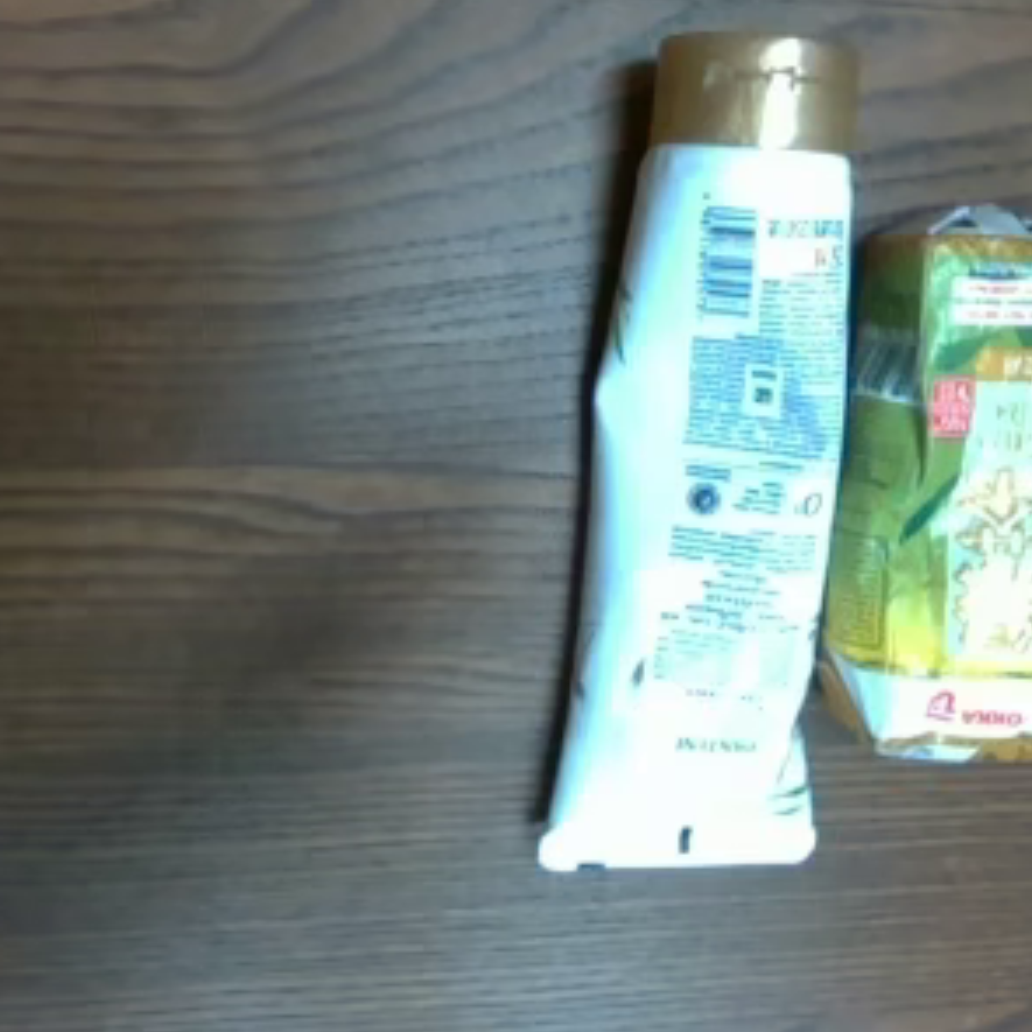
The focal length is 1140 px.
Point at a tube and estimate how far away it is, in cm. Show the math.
Position in the image: (718, 453)
Opposite edges: (675, 864), (736, 34)
Size in pixels = √((736 − 675)² + (864 − 34)²) = 832 px
Real size ≈ 20.5 cm
Distance from the camera = focal length × real size / size in pixels = 1140 × 20.5 / 832 = 28.1 cm
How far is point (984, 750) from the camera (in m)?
0.277
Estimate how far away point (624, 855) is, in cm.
29.1
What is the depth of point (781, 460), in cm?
27.0
